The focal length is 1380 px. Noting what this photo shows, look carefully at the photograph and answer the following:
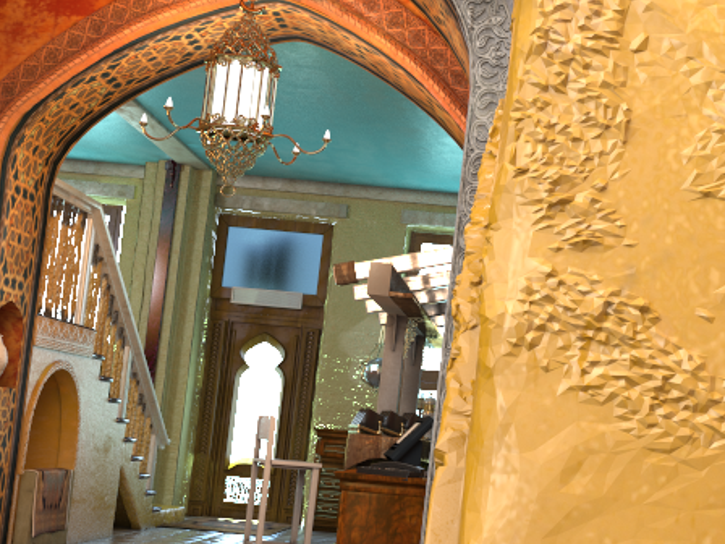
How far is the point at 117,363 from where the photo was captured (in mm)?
14121

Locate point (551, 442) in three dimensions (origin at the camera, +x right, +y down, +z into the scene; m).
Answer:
(0.13, 0.12, 0.95)

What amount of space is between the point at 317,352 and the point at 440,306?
12.1 ft

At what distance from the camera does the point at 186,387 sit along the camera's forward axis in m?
17.7

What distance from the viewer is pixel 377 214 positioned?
18.1 meters

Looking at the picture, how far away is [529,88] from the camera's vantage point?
0.98 meters

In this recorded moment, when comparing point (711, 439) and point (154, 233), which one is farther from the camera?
point (154, 233)

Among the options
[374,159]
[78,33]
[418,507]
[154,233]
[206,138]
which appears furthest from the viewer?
[154,233]

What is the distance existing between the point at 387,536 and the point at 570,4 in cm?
598

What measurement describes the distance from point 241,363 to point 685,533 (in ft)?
57.4

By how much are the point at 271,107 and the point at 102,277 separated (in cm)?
474

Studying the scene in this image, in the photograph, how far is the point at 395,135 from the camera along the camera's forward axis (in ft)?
49.0

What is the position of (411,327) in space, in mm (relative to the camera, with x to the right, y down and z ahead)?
(510, 560, 13776)

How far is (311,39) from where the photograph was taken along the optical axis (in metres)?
11.4

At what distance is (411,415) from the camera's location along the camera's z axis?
11577mm

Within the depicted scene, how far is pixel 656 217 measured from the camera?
0.96 metres

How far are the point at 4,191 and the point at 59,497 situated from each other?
294cm

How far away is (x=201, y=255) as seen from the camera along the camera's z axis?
58.9ft

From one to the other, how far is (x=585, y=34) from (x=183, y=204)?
55.9 ft

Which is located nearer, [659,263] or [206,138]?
[659,263]

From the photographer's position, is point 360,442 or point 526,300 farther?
point 360,442

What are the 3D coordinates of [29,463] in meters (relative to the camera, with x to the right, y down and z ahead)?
(-2.93, 1.74, 12.80)

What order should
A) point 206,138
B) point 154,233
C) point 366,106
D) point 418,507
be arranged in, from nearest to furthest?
point 418,507
point 206,138
point 366,106
point 154,233
